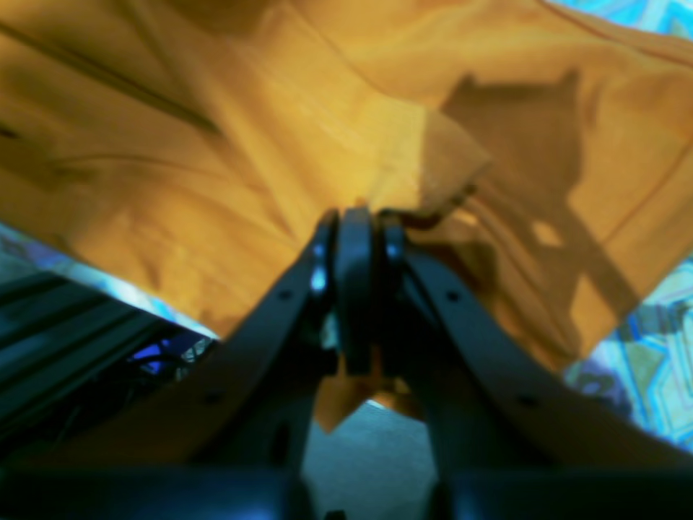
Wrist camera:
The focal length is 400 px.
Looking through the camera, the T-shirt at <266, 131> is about 12.2 cm away.
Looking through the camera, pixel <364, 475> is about 99.5 cm away.
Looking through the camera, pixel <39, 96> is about 12.9 cm away.
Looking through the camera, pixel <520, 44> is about 11.2 cm away.
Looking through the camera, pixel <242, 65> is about 12.0 cm away.
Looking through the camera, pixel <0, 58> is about 12.7 cm away.
